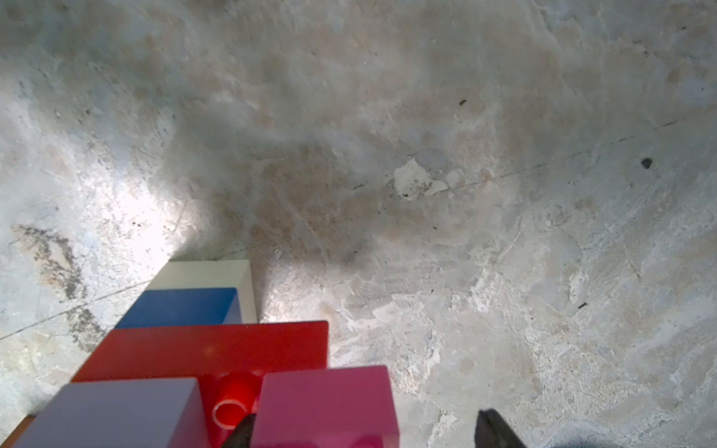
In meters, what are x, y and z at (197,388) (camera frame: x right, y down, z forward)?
(-0.041, 0.039, 0.097)

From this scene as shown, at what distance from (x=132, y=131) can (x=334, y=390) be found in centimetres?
10.1

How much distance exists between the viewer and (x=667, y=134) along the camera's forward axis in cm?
13.6

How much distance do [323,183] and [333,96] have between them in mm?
29

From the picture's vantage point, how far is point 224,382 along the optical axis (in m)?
0.099

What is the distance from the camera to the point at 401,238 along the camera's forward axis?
0.146 meters

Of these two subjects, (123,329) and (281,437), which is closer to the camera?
(281,437)

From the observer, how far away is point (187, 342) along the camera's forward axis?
0.108 metres

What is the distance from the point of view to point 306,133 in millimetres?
128

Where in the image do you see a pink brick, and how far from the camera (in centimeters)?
(324, 431), 8.0 centimeters

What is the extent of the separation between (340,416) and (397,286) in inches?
3.00

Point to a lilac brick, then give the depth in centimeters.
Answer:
(109, 424), 8.5 centimeters

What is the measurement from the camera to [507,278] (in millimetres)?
156

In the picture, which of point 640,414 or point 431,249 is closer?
point 431,249

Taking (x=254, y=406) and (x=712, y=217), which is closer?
(x=254, y=406)

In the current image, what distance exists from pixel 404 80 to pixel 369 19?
2.1 cm

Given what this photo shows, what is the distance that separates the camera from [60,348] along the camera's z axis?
0.156m

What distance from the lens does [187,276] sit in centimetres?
13.6

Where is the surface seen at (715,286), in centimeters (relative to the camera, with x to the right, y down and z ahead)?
(16.0, 2.6, 16.6)
